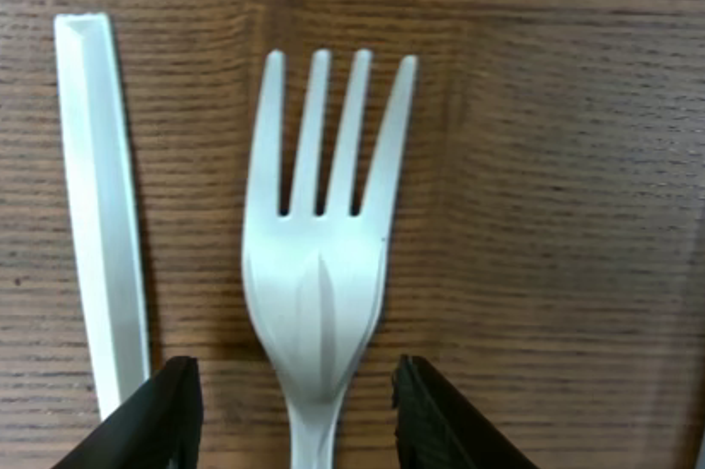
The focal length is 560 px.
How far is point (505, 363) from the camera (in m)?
0.115
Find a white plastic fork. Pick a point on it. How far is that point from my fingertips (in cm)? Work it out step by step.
Where the fingertips would meet: at (298, 382), depth ≈ 9.5 cm
White plastic fork: at (312, 254), depth ≈ 10.2 cm
Ahead = object depth - fingertip depth = 10.2 - 9.5 = 0.7 cm
Right of the fingertips ≈ 0.2 cm
Down from the fingertips ≈ -2.1 cm
Distance = √(ahead² + right² + down²) = √(0.7² + 0.2² + (-2.1)²) = 2.2 cm
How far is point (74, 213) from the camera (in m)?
0.099
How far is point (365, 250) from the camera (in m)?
0.103
